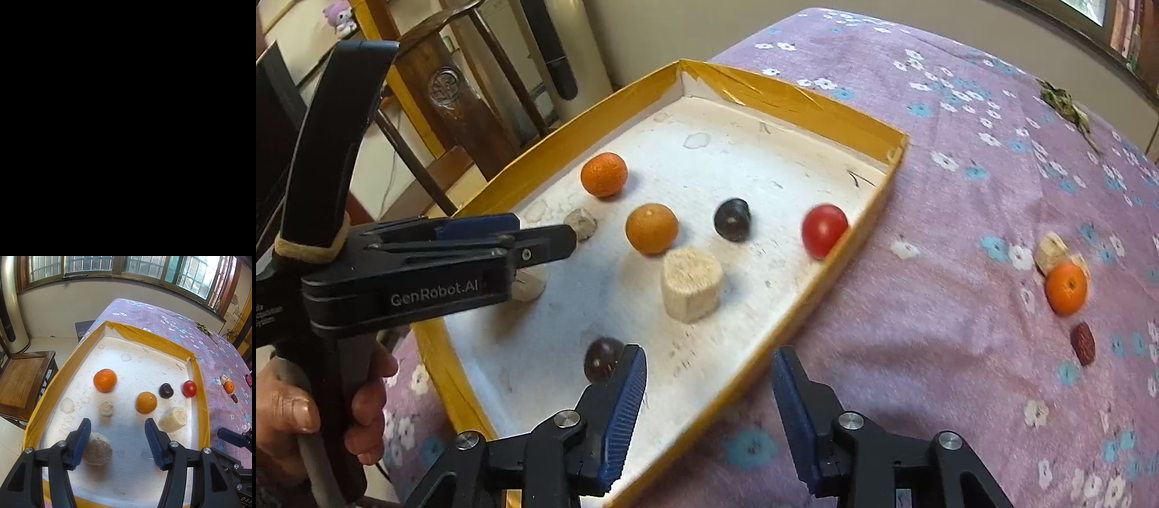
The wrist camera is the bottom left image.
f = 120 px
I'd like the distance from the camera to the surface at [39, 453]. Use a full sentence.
The surface at [39, 453] appears at a camera distance of 58 mm.
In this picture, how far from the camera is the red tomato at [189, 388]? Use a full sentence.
The distance from the camera to the red tomato at [189, 388] is 203 mm.
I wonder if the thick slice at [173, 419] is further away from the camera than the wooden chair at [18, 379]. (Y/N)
N
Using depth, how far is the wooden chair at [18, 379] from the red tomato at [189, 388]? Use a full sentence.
Measured point to point, the wooden chair at [18, 379] and the red tomato at [189, 388] are 738 mm apart.
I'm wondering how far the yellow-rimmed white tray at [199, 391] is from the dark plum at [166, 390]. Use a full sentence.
The estimated distance from the yellow-rimmed white tray at [199, 391] to the dark plum at [166, 390] is 75 mm.
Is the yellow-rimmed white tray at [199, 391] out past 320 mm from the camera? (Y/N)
N
